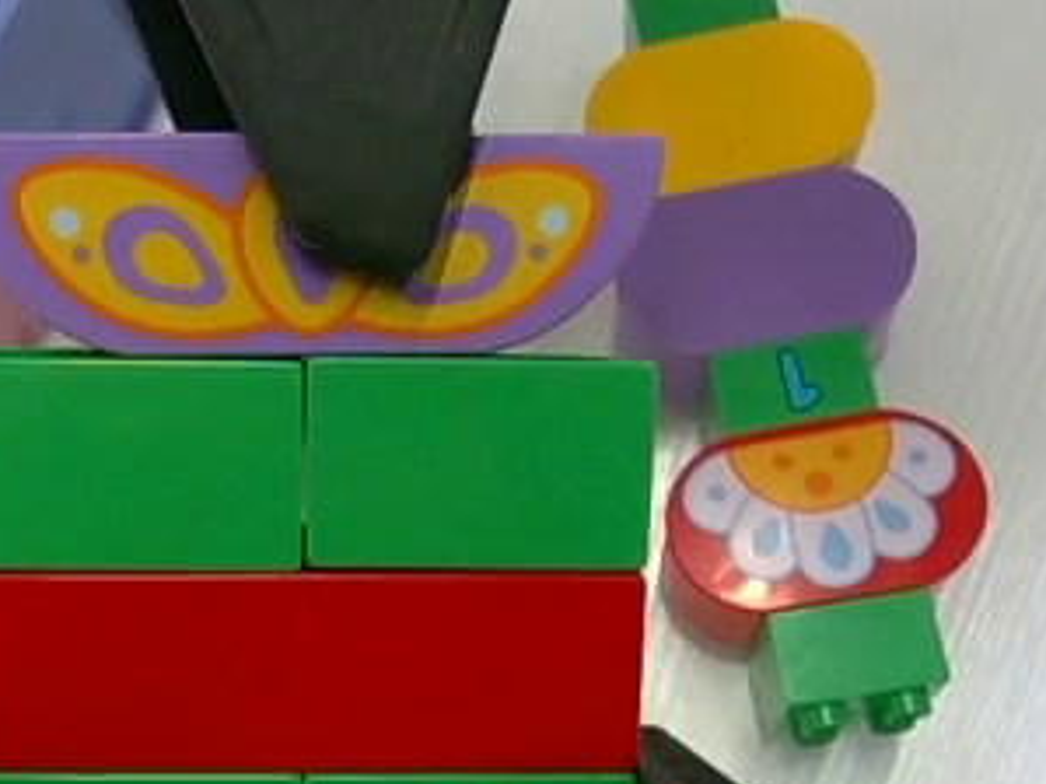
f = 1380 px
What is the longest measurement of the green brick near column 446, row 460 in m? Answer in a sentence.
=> It comes to about 0.031 m.
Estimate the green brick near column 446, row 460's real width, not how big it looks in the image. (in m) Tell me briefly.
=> Best guess: 0.019 m.
